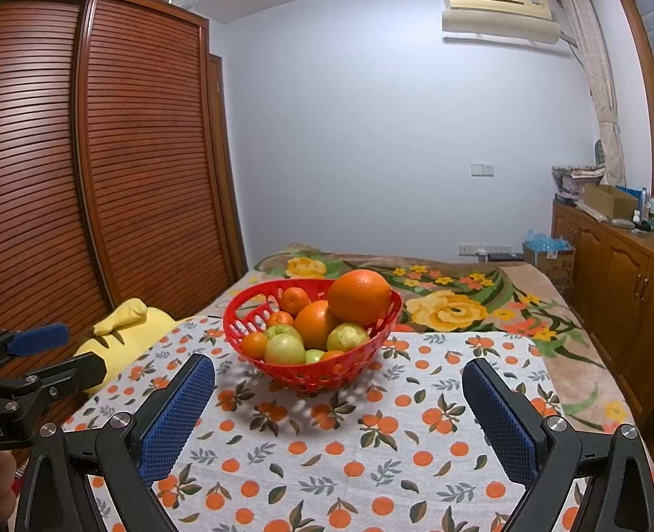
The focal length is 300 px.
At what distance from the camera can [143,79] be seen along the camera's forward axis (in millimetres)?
818

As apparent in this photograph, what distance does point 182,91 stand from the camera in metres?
1.042

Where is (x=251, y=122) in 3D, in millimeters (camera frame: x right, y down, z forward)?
(-620, -1158, 2178)

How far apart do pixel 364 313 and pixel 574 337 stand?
2.695ft

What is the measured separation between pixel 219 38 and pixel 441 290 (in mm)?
2568

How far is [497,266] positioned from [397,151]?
1.112 m

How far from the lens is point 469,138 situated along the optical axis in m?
1.794

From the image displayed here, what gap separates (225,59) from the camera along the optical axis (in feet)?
6.591

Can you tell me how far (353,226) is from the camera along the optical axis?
229.4cm

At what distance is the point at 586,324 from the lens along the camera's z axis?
1.225 m

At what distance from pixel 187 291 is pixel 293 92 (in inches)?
65.87

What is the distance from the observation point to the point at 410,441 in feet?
0.905

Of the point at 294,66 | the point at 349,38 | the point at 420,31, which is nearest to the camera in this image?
the point at 420,31

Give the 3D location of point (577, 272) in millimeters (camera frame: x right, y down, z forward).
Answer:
(1546, 34, 1380)

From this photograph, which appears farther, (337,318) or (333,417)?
(337,318)

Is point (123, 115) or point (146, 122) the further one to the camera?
point (146, 122)

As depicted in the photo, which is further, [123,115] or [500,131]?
[500,131]

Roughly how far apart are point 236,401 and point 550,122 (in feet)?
7.924

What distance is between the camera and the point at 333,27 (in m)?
1.715

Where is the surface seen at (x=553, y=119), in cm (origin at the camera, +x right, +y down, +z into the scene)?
(161.9, -107.4, 151.1)

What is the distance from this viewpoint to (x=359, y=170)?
83.27 inches

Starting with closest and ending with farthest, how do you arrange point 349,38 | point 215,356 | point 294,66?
point 215,356, point 349,38, point 294,66

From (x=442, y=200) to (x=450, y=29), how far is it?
130.2cm
